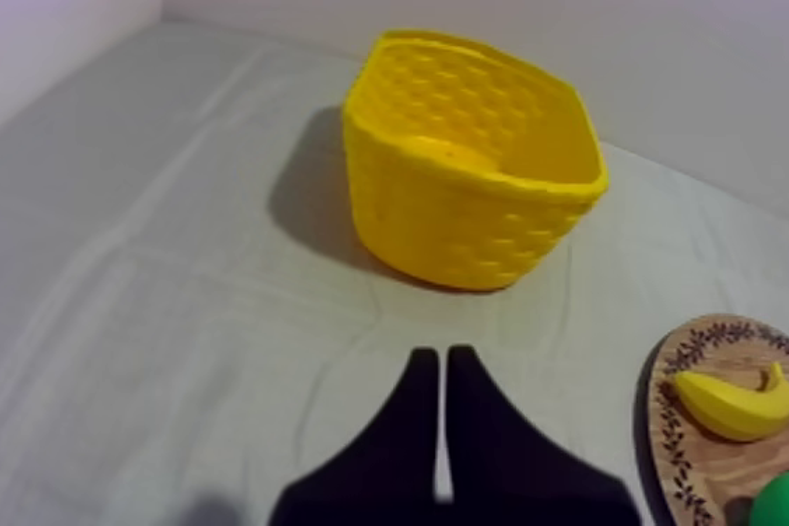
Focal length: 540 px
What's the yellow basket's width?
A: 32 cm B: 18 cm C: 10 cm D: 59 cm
B: 18 cm
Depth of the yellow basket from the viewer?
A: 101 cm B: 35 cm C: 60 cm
B: 35 cm
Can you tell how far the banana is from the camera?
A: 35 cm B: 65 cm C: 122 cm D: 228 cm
A: 35 cm
